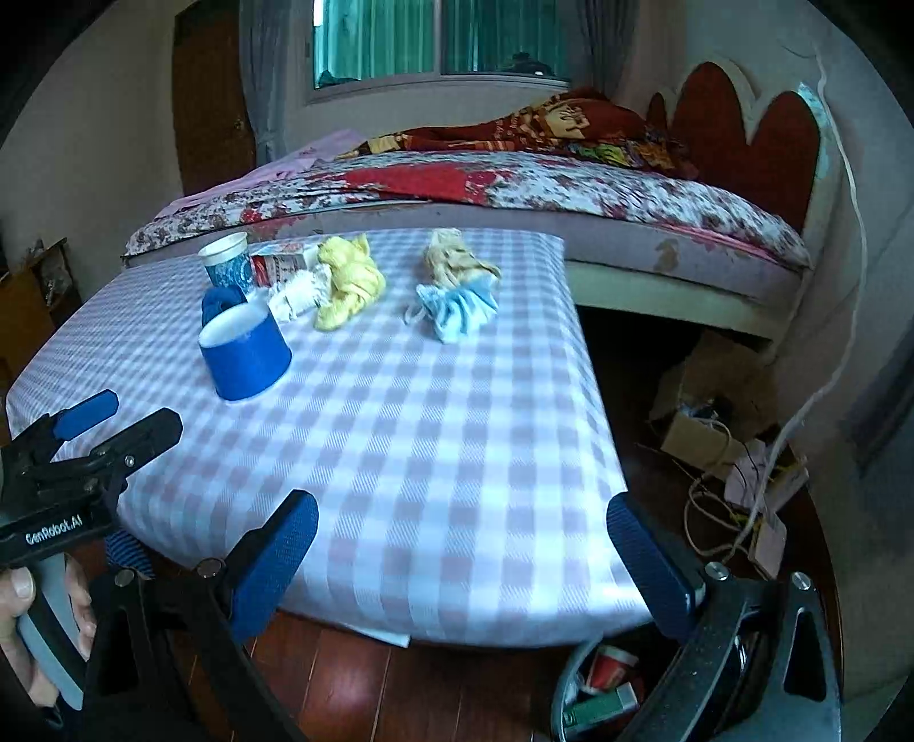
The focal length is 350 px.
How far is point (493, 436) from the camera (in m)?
0.212
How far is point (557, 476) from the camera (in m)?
0.188
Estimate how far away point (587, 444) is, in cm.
21.1
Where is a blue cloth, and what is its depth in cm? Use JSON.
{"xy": [461, 310], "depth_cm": 28.4}
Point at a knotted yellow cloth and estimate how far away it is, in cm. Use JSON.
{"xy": [360, 282], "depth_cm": 31.0}
